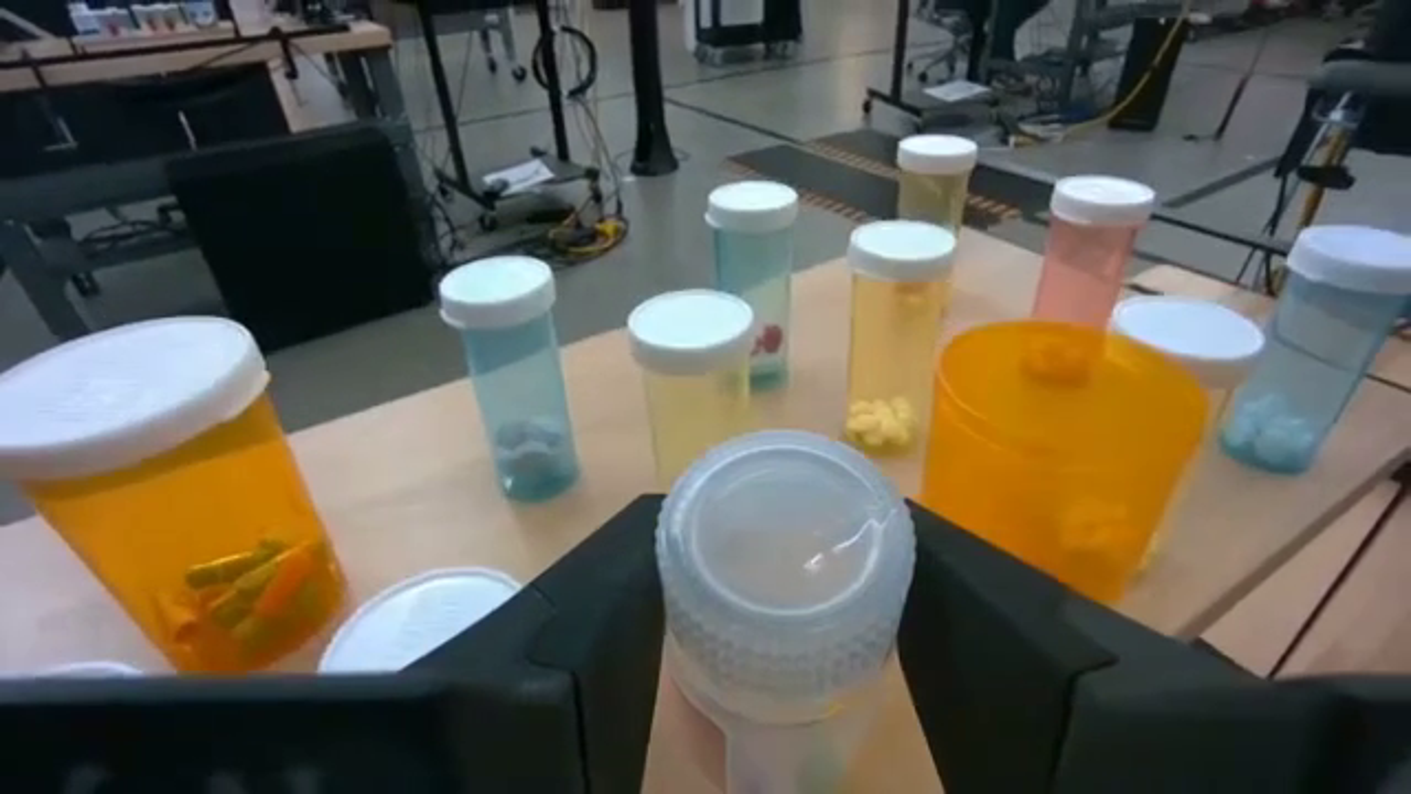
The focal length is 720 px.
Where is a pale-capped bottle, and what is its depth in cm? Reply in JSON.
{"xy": [785, 578], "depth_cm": 8.5}
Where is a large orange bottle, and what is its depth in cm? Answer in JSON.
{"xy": [1065, 459], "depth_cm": 12.1}
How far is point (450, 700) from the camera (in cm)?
3.7
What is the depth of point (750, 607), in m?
0.084
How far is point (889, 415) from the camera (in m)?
0.206
